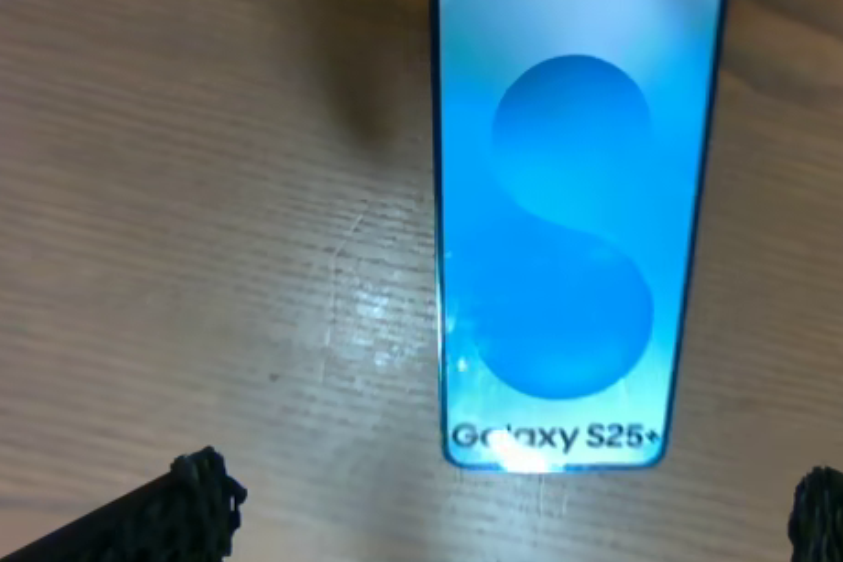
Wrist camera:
Prompt: Up or down, in the image from the gripper's camera, to point the fingers at the phone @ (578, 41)?
(A) up (B) down
Response: (A)

Prompt: Approach-axis distance from fingertips to the phone, please.
(A) 3.8 in (B) 2.0 in (C) 7.0 in
Response: (A)

Prompt: right of the claw: the phone?
(A) Yes (B) No
Response: (A)

